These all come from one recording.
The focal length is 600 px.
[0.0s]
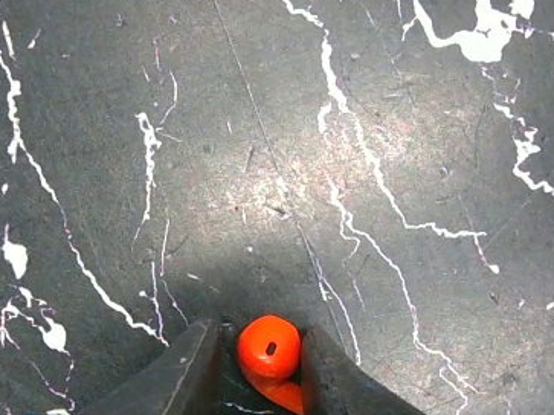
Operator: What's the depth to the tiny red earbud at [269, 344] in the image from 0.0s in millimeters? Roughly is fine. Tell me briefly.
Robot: 140 mm or so.
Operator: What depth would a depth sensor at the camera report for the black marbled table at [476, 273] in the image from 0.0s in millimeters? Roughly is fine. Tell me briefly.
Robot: The black marbled table at [476, 273] in the image from 0.0s sits about 154 mm away.
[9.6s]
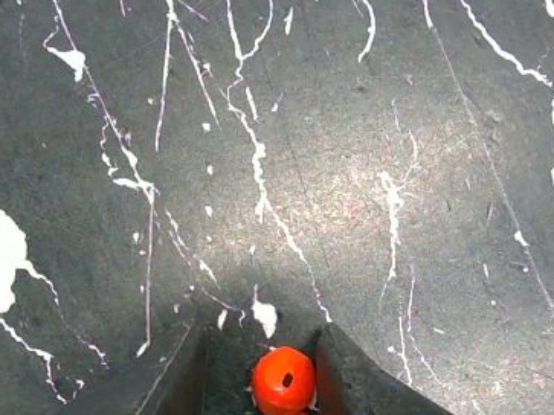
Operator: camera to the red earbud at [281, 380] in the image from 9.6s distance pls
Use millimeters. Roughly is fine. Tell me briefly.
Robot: I'd estimate 132 mm.
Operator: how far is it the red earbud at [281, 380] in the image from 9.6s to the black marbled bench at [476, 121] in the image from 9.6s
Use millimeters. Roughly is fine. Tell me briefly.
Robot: About 85 mm apart.
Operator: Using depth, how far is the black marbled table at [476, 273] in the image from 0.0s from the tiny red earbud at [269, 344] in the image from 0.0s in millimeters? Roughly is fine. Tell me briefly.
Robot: Close to 57 mm.
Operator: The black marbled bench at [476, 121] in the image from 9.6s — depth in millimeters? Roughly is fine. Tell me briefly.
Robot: Maybe 160 mm.
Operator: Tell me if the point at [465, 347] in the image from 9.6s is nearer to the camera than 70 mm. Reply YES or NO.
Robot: NO
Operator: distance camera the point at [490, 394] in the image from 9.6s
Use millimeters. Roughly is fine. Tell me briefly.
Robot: 150 mm or so.
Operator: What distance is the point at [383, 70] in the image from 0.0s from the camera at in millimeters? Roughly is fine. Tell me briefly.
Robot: Estimated at 158 mm.
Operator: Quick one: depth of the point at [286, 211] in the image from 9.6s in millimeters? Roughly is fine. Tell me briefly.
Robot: Approximately 155 mm.
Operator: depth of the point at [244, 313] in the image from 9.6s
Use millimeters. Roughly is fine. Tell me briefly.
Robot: That's 150 mm.
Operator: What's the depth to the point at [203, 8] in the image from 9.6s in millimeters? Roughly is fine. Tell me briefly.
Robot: Estimated at 161 mm.
